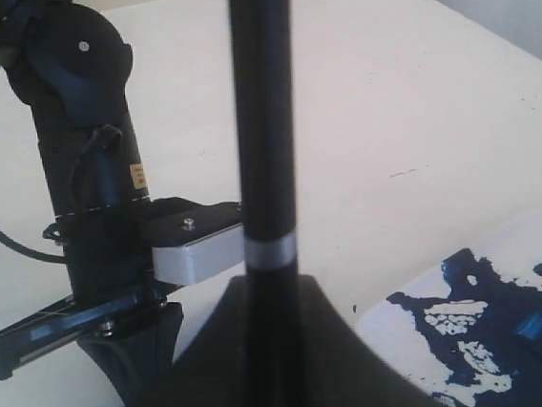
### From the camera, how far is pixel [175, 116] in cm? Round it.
60 cm.

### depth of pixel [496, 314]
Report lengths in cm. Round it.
34 cm.

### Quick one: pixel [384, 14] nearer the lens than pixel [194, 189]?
No.

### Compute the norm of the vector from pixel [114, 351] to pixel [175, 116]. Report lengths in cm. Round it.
Just about 39 cm.

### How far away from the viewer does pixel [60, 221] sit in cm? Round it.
The depth is 27 cm.

